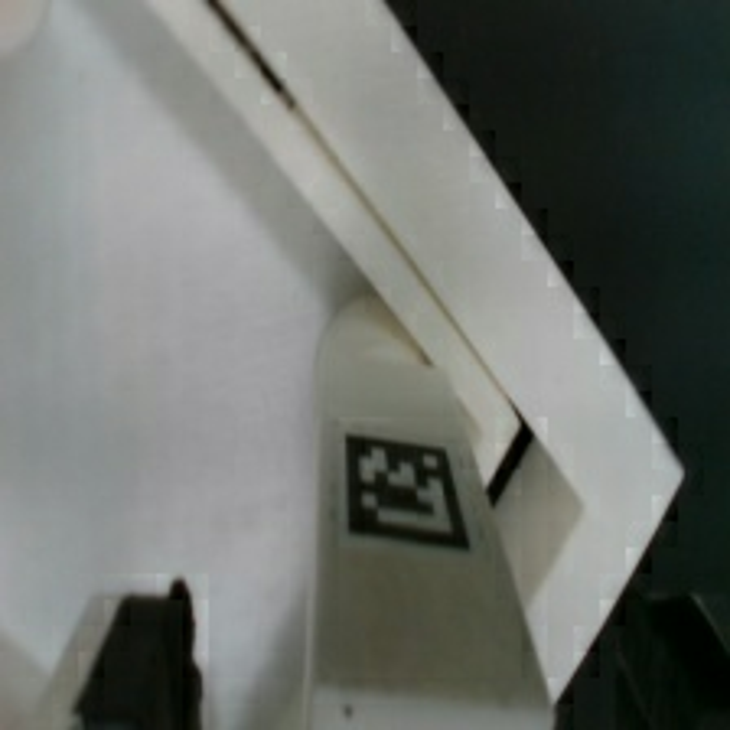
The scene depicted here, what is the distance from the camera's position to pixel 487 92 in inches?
5.68

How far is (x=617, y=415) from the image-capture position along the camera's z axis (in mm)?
135

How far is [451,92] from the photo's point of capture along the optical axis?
0.471ft

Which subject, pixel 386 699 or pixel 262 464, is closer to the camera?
pixel 386 699

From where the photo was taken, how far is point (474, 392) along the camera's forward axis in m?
0.129

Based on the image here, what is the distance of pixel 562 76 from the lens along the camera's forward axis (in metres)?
0.145

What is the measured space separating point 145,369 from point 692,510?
0.589 ft

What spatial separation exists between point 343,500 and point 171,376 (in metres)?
0.081

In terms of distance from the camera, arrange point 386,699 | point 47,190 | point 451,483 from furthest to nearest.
point 47,190 > point 451,483 > point 386,699

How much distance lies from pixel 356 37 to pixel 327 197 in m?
0.020

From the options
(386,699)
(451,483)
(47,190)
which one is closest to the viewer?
(386,699)

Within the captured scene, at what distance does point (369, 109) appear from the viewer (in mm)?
114

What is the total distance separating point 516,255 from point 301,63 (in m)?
0.056

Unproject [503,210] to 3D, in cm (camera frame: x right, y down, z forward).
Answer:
(3.1, -2.0, 12.1)

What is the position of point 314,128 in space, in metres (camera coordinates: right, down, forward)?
(-0.012, -0.029, 0.114)

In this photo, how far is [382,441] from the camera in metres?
0.104

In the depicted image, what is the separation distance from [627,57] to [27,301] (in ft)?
0.563

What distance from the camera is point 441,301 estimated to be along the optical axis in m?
0.124

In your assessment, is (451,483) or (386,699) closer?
(386,699)

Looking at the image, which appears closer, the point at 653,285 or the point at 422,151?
the point at 422,151

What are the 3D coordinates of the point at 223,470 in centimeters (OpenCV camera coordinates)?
(-4.5, 1.9, 15.8)

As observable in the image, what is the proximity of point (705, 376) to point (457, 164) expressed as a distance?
4.15 inches

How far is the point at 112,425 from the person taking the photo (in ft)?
0.498
